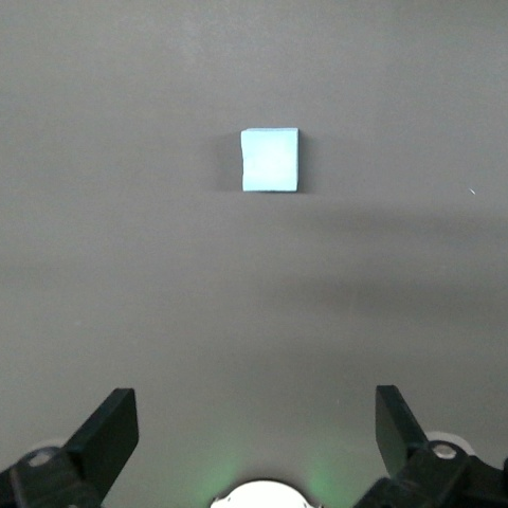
Input: Would the hand remain short of the blue block following a 20 cm forward move along its axis? True or false?
Output: true
Input: Which way in the onboard image, up or down, gets the tool pointing at the blue block?
Output: up
